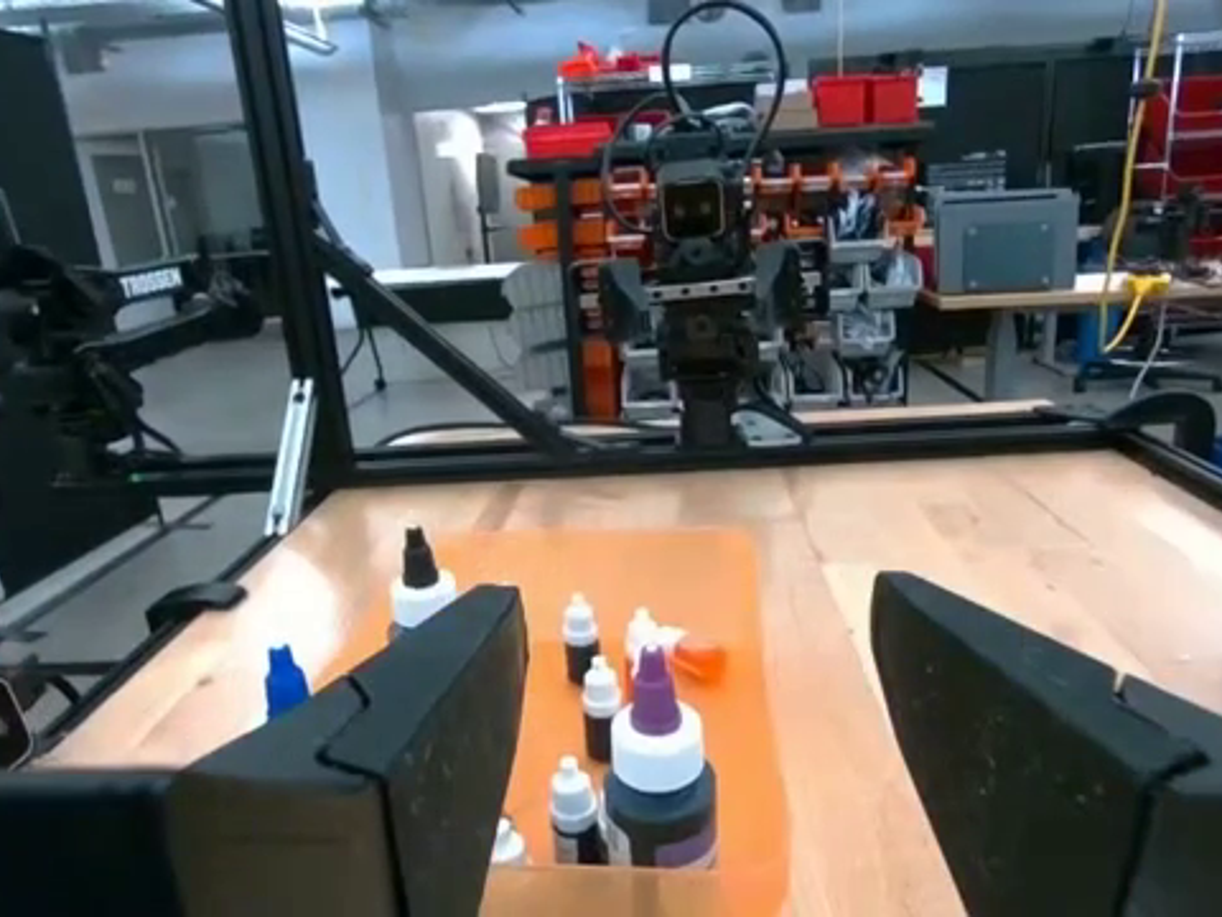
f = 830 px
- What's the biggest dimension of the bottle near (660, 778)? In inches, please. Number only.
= 2.5
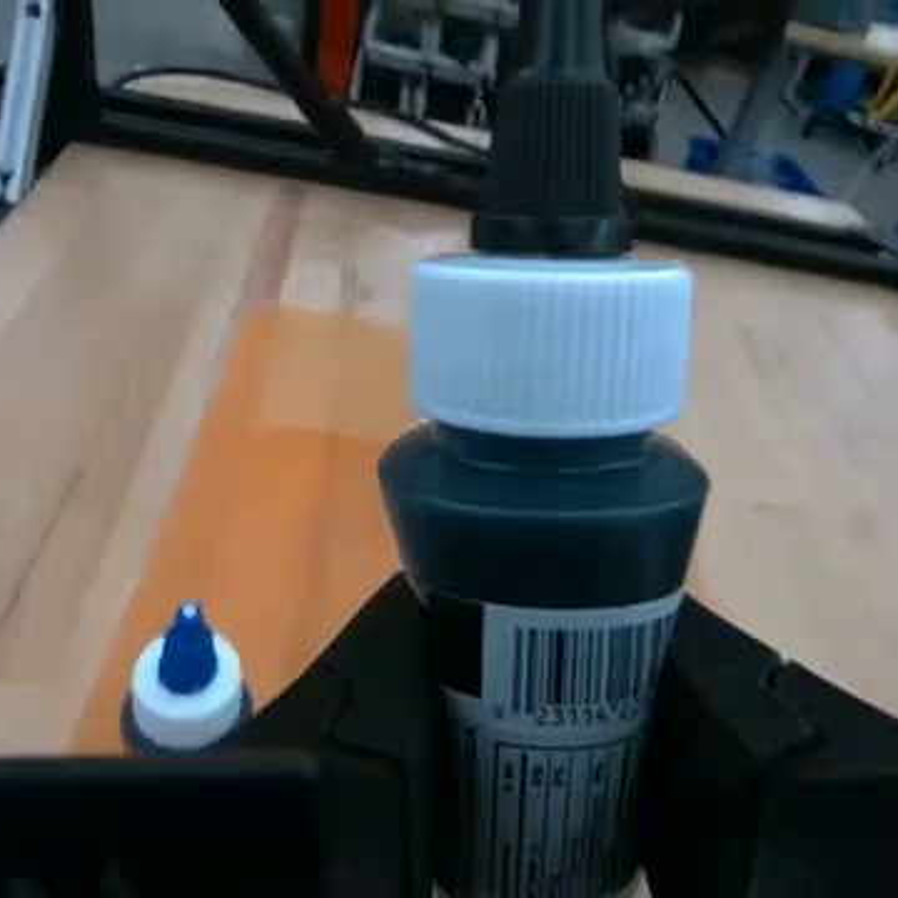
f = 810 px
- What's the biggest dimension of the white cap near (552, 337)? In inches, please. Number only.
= 1.0
